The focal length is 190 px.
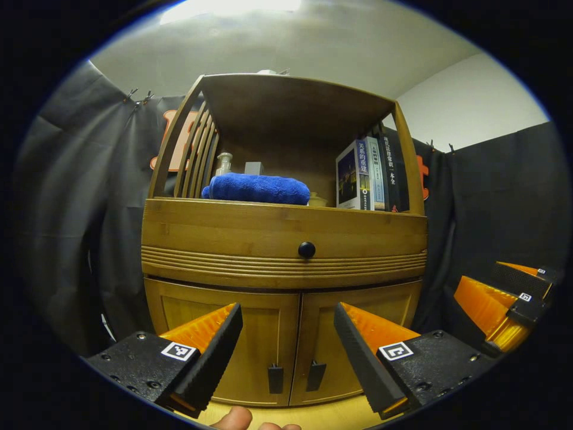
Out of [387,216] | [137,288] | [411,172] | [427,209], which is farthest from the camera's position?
[427,209]

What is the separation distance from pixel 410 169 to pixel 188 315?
53.5 centimetres

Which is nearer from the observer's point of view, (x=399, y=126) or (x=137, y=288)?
(x=399, y=126)

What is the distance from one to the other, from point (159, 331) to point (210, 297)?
6.58 inches

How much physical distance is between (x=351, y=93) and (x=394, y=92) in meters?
1.784

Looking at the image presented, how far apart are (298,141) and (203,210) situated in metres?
0.556

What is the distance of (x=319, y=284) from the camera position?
0.263 meters

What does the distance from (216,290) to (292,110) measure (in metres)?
0.572

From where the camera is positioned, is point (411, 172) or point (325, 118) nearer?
point (411, 172)

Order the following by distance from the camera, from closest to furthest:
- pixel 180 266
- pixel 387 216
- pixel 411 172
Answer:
pixel 180 266, pixel 387 216, pixel 411 172

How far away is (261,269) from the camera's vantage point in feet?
0.847

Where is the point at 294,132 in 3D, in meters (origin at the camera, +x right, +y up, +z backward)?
(0.029, 0.347, -0.651)

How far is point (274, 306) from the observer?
0.860 feet

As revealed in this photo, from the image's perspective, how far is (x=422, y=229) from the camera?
300 mm

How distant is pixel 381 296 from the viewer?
280mm

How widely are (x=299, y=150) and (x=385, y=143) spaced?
340 millimetres

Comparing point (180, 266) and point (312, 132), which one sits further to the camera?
point (312, 132)

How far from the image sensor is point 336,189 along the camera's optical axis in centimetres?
66.6

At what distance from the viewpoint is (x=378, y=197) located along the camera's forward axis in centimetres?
41.2

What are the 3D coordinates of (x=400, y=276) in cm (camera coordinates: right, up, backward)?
(20.4, -12.4, -28.1)

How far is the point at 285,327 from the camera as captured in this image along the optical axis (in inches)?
10.36

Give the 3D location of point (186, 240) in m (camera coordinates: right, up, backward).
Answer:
(-0.147, -0.042, -0.252)

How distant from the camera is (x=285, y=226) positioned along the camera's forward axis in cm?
26.9
